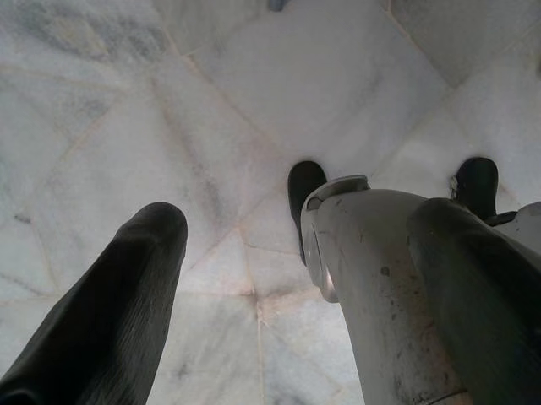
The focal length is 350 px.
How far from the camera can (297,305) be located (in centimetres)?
62.0

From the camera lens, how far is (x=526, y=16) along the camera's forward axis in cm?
55.8

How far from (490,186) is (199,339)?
0.580 metres

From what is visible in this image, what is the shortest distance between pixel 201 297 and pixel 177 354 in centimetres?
12.6

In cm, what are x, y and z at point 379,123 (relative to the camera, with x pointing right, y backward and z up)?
(17.7, -57.1, 12.9)

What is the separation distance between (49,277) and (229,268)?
33.9 cm

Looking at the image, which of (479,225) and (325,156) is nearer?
(479,225)

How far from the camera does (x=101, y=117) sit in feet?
1.906

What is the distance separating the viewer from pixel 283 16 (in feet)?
1.842

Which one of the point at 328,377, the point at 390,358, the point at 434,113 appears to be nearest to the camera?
the point at 390,358

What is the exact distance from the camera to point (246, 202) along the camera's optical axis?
59.7 centimetres

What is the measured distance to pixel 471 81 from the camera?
576mm

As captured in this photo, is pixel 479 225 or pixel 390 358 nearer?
pixel 479 225

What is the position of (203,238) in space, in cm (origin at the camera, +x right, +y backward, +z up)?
(-12.3, -60.9, -6.6)

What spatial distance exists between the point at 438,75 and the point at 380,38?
0.115 meters

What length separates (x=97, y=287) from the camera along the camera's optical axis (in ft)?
0.204

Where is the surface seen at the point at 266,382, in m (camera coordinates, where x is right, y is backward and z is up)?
(-0.012, -0.647, -0.344)

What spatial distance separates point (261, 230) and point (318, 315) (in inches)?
7.35

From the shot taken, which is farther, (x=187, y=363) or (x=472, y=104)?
(x=187, y=363)

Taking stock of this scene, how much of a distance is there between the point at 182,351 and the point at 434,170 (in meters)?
0.559

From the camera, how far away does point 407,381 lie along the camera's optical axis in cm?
9.9

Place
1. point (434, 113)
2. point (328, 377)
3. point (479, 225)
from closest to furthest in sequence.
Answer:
point (479, 225) → point (434, 113) → point (328, 377)

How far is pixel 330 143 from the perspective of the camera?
0.578 m
